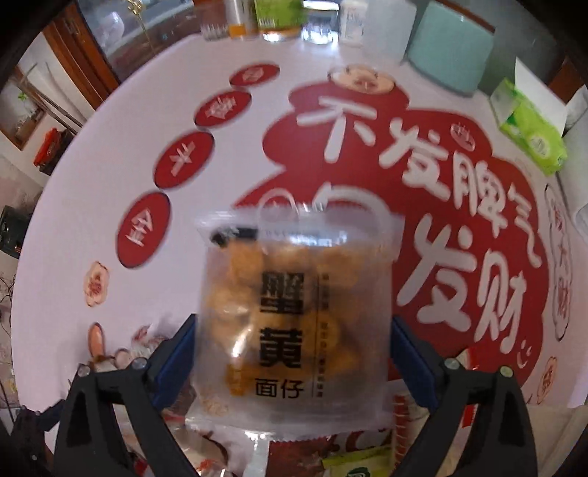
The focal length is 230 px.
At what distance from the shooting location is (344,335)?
8.1cm

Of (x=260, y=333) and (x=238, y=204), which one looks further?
(x=238, y=204)

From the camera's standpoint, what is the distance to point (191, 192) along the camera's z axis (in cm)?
14.8

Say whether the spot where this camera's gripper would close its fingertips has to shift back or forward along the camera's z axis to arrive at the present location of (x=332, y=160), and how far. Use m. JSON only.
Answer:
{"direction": "forward", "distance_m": 0.021}

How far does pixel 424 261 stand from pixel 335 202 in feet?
0.231

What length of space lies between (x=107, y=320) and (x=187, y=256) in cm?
9.2

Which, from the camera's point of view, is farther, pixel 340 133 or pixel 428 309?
pixel 340 133

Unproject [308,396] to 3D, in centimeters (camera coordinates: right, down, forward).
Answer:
(0.6, 5.7, 7.6)

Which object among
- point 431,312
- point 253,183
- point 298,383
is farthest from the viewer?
point 253,183

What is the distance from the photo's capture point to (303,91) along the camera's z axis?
17.5 cm

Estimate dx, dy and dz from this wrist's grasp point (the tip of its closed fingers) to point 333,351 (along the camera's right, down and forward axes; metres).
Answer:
(0.014, 0.001, -0.051)

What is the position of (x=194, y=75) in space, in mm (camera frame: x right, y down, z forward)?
(-130, -229, 200)

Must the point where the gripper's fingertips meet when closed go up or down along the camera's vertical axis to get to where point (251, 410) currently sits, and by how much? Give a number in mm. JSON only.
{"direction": "down", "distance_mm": 30}

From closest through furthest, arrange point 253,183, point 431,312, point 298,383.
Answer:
1. point 298,383
2. point 431,312
3. point 253,183

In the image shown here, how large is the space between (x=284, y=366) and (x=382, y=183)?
0.431 ft

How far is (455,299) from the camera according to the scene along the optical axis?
12.1 cm

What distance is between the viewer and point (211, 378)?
0.263 feet

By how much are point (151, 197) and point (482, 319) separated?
27.0 centimetres

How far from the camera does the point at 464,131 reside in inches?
6.40

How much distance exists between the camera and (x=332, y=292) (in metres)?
0.084

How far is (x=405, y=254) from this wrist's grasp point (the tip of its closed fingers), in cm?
7.8

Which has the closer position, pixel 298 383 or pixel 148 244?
pixel 298 383

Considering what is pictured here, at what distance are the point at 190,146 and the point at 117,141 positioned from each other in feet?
0.406

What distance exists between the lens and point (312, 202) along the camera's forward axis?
142 mm

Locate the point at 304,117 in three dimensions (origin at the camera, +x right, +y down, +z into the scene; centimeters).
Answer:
(0.8, -11.3, 16.4)

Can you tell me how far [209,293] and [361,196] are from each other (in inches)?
4.38

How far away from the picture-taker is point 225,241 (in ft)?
0.306
